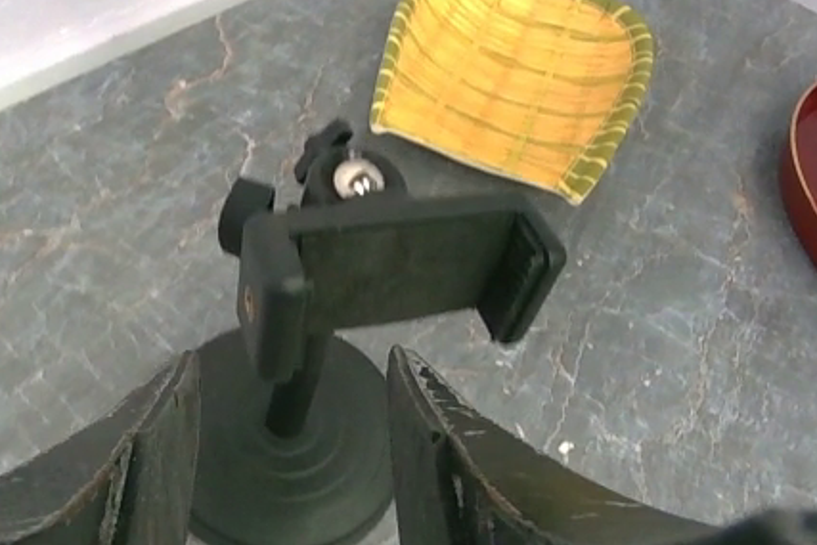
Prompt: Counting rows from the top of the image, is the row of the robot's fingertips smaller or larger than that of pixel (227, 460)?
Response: Smaller

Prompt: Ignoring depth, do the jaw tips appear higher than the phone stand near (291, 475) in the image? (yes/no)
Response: Yes

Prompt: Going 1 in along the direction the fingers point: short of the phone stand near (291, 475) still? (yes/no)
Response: Yes

